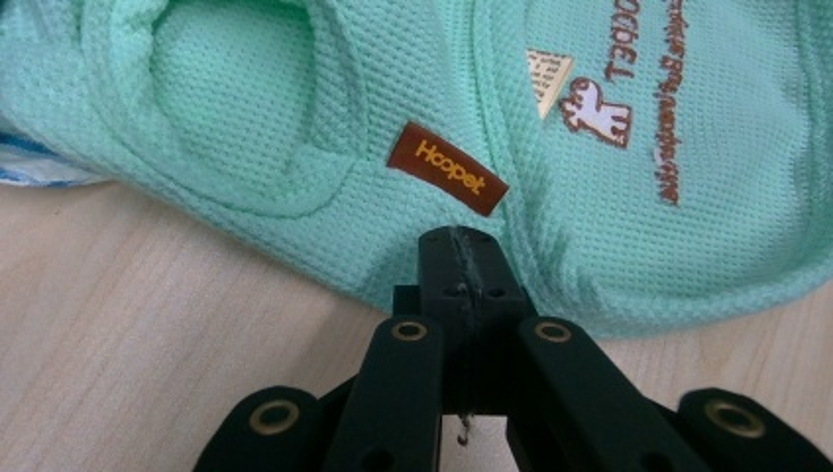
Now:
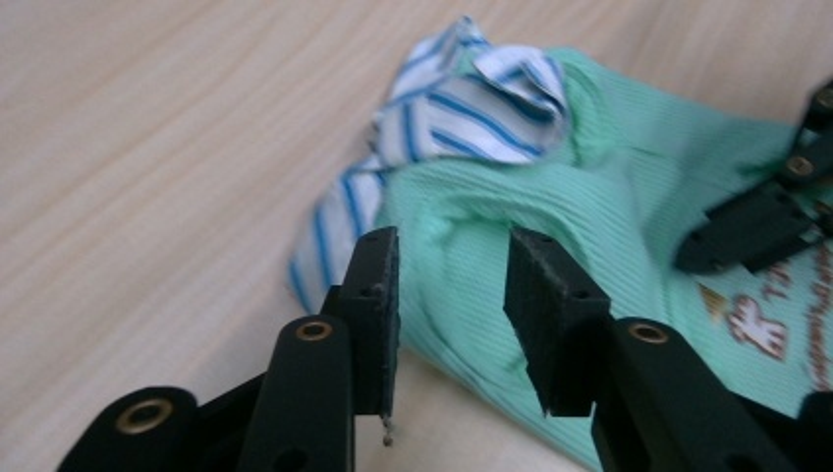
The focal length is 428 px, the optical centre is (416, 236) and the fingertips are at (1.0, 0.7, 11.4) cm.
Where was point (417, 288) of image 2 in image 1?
[96, 87]
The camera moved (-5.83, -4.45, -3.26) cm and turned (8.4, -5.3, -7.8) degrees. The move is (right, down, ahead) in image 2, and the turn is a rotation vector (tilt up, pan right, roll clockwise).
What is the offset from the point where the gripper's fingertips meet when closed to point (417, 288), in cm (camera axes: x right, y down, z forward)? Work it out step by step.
Same point in image 1: (96, 87)
Lens distortion: small
With the camera's turn undone = (96, 87) rotated by (-8.4, 5.3, 7.8) degrees = (182, 126)
Parallax in x = 182 - 417 = -235 px
Pixels from centre = 182 - 416 = -234 px
Depth = (focal length * move right - pixels from centre * move ahead) / parallax = (428 * (-5.83) - (-234) * (-3.26)) / (-235) = (-2495.24 - 762.84) / (-235) = -3258.08 / (-235) = 13.9 cm
Right of the camera = (x - centre x) * depth / focal length = (417 - 416) * 13.9 / 428 = 0.0 cm
Down from the camera = (y - centre y) * depth / focal length = (288 - 236) * 13.9 / 428 = 1.7 cm
Offset = (right, down, depth) - fingertips = (0.0, 1.7, 13.9) - (1.0, 0.7, 11.4) = (-1.0, 1.0, 2.5) cm
Between the fingers? no
